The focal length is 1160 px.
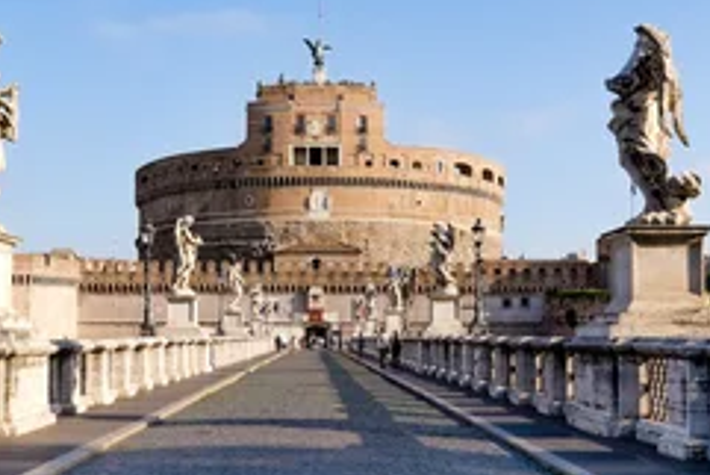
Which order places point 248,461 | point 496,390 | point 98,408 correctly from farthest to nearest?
point 496,390
point 98,408
point 248,461

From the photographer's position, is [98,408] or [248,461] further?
[98,408]

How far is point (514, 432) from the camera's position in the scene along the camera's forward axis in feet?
43.1

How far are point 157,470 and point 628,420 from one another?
5.00m

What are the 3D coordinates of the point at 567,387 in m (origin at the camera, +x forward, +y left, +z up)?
(15.23, -2.77, -1.98)

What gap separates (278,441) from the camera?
1274 centimetres

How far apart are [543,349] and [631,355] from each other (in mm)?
4298

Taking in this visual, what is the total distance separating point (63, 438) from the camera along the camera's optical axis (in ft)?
39.6

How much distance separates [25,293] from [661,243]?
70885 mm

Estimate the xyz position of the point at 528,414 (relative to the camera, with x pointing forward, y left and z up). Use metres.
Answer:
(16.14, -2.41, -2.47)

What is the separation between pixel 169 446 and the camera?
12.0 meters

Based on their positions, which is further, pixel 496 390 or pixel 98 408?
pixel 496 390

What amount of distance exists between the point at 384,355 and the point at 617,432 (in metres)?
34.0

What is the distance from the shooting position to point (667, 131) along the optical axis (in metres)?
13.0

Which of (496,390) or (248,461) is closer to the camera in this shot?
(248,461)

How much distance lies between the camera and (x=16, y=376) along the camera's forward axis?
40.7 ft

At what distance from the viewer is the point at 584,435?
41.3 feet

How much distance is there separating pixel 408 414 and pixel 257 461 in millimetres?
6626

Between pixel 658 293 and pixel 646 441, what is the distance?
1.99 meters

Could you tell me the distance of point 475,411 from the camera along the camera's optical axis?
16.9m

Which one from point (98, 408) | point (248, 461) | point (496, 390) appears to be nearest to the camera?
point (248, 461)

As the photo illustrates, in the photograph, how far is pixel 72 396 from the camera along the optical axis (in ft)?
51.8

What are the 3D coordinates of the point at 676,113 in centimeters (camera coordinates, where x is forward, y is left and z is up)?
(1297, -351, 134)
